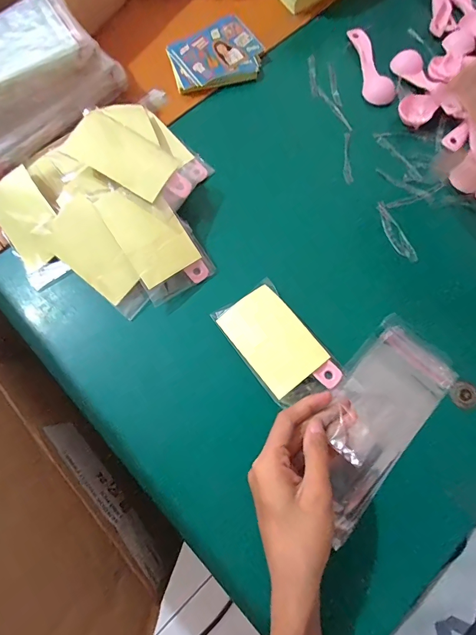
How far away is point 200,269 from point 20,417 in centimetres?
21.7

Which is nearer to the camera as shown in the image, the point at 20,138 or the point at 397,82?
the point at 20,138

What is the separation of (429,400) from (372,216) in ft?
0.627

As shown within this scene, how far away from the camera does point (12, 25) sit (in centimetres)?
32.3

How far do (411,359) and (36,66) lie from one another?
43.3 cm

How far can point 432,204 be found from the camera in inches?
14.26

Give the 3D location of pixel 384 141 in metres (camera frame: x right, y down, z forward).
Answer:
(0.164, -0.197, 0.384)

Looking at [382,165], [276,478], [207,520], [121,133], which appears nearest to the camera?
[276,478]

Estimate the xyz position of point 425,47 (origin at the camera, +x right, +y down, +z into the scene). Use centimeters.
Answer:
(23.4, -33.8, 43.0)

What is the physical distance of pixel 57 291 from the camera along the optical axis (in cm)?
34.0

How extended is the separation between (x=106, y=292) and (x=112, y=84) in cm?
23.0

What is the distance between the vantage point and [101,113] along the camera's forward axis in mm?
328

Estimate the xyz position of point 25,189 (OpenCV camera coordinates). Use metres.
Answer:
(-0.206, -0.123, 0.332)

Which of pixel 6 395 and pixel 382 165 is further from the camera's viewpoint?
pixel 382 165

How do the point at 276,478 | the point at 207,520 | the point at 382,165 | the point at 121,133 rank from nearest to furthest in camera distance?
the point at 276,478 < the point at 207,520 < the point at 121,133 < the point at 382,165

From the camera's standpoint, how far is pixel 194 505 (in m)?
0.295

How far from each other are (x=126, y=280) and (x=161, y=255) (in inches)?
1.59

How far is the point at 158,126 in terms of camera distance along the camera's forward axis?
365 mm

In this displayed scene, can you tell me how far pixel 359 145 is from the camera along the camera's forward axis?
1.246 feet

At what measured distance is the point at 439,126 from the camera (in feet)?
1.248

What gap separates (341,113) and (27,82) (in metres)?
0.319

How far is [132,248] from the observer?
0.319 metres
